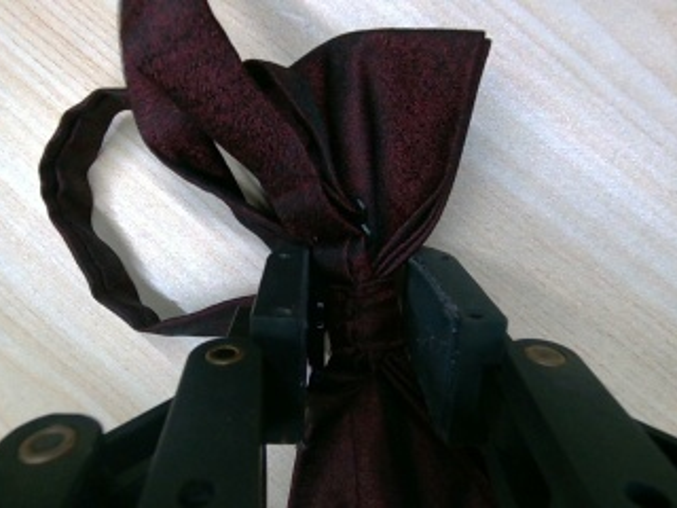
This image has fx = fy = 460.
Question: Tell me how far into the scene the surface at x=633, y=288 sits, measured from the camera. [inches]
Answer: 4.3 in

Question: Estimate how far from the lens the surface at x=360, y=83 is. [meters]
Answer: 0.090 m

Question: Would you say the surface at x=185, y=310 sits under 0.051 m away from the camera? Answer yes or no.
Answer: No

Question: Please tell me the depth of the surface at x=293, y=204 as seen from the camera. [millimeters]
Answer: 93 mm

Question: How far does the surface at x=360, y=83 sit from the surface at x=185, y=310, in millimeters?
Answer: 72 mm

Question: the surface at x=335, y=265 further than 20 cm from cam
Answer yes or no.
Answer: No

